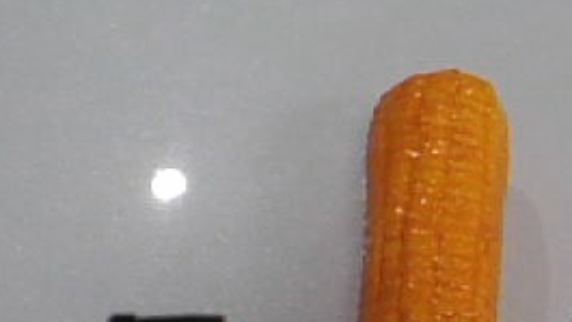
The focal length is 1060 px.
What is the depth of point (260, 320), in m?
0.33
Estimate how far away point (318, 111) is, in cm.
37.3
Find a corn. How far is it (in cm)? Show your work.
Location: (437, 145)
Endpoints: (361, 300), (494, 308)
Size in pixels = sqrt((494 - 361)^2 + (308 - 300)^2) = 133 px
True size: about 3.6 cm
Depth = focal length * true size / size in pixels = 1060 * 3.6 / 133 = 28.7 cm
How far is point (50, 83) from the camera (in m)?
0.39
